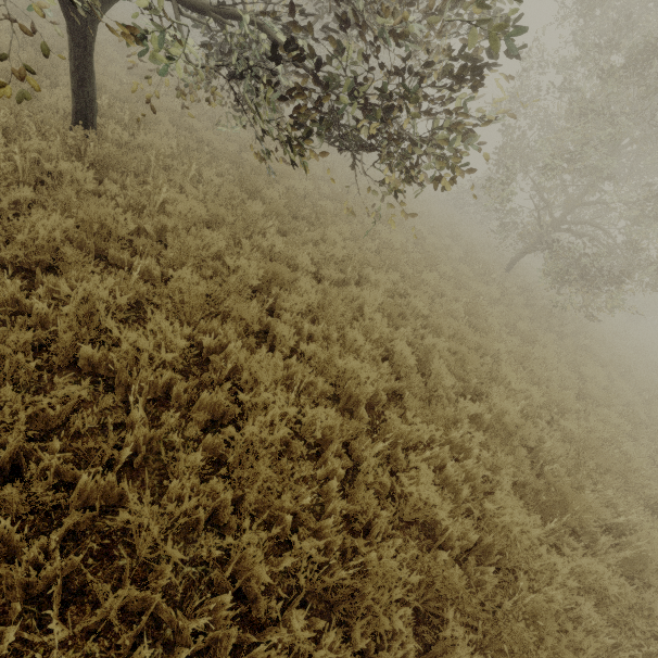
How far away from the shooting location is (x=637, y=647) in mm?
3801

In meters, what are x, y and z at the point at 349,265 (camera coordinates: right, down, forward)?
(0.44, -1.40, 7.64)

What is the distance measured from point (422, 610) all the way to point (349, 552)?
918 mm

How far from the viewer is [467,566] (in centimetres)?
356

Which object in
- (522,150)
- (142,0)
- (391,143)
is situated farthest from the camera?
(522,150)

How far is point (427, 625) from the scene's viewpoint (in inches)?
121

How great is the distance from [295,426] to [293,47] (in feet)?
13.7

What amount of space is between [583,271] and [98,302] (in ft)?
44.5

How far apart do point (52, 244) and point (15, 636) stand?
3.54 m

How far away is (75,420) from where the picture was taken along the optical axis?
2958mm

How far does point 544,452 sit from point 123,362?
5983 millimetres

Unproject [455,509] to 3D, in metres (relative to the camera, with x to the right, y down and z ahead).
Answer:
(1.42, 2.03, 3.96)

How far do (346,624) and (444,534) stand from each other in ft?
4.53

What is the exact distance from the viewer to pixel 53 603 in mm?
2122

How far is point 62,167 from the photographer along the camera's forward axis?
4846mm

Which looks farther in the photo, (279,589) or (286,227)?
(286,227)

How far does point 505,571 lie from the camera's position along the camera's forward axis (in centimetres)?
392

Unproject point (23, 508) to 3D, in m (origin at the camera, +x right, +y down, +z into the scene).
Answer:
(-1.95, 1.14, 2.19)

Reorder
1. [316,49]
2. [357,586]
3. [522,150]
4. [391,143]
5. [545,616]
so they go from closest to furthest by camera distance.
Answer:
[357,586] → [545,616] → [391,143] → [522,150] → [316,49]

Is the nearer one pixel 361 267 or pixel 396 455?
pixel 396 455

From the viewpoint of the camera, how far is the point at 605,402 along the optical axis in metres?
8.37

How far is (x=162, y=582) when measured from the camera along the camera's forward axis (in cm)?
220

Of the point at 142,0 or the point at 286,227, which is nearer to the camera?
the point at 142,0
